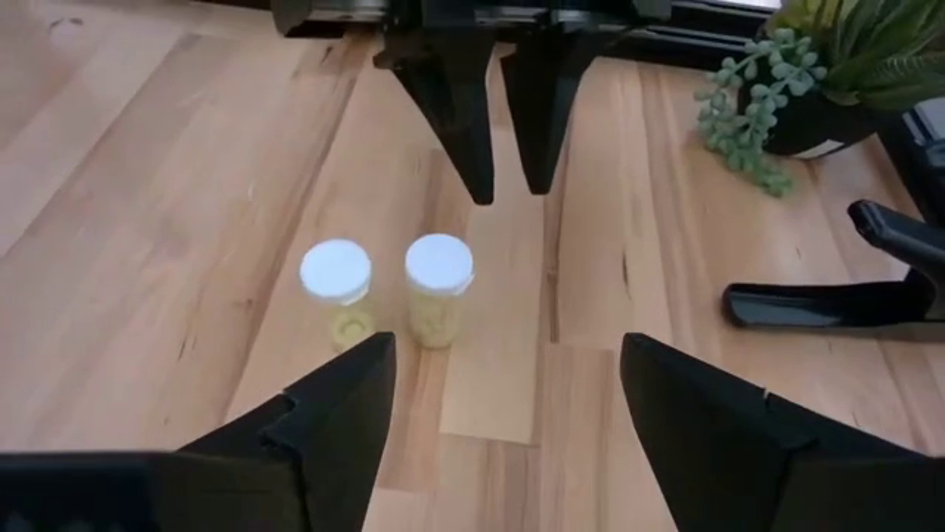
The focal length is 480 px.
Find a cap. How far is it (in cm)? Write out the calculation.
Pixel: (335, 260)
Edge pixels: (300, 267), (369, 275)
Size in the image = √((369 - 300)² + (275 - 267)²) = 69 px
Actual size ≈ 2.6 cm
Distance from the camera = focal length · actual size / size in the image = 480 · 2.6 / 69 = 18.1 cm
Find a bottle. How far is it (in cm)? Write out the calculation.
Pixel: (437, 263)
Edge pixels: (409, 291), (465, 291)
Size in the image = 465 - 409 = 56 px
Actual size ≈ 2.2 cm
Distance from the camera = focal length · actual size / size in the image = 480 · 2.2 / 56 = 18.9 cm
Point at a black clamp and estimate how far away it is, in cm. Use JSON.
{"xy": [897, 308], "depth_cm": 24.2}
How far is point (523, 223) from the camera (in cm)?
27.9
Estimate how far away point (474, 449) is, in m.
0.207
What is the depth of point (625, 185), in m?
0.303
